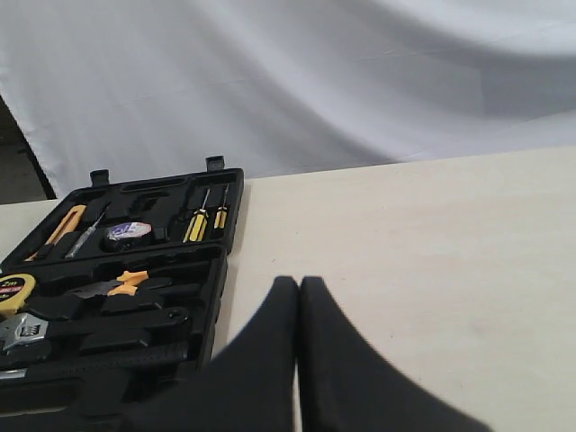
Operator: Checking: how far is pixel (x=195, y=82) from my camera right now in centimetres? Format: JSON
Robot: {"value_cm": 77.5}
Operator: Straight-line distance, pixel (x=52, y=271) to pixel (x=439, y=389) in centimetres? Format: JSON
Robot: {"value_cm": 40.7}
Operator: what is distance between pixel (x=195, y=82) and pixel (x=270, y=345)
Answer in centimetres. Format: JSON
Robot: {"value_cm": 74.8}
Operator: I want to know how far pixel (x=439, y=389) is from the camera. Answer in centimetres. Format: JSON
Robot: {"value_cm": 32.2}
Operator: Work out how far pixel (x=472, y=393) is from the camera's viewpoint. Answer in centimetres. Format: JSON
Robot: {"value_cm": 31.5}
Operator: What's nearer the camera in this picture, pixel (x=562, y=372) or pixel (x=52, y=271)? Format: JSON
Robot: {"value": "pixel (x=562, y=372)"}
